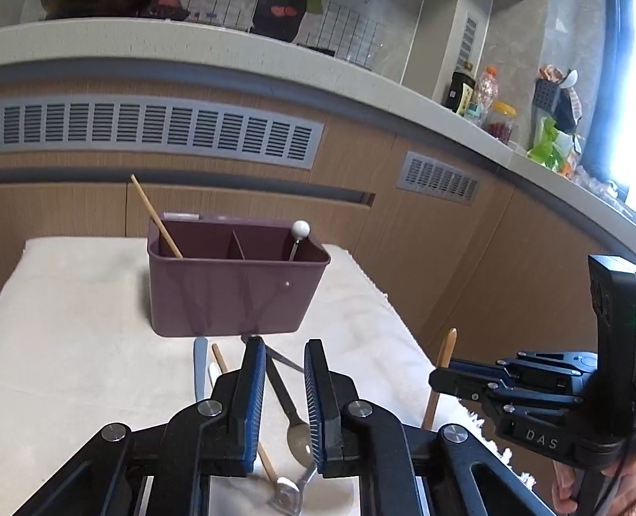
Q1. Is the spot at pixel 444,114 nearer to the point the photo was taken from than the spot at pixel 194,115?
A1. No

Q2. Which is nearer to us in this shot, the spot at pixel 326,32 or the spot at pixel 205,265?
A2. The spot at pixel 205,265

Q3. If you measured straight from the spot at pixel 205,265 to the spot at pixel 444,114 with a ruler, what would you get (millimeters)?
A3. About 517 mm

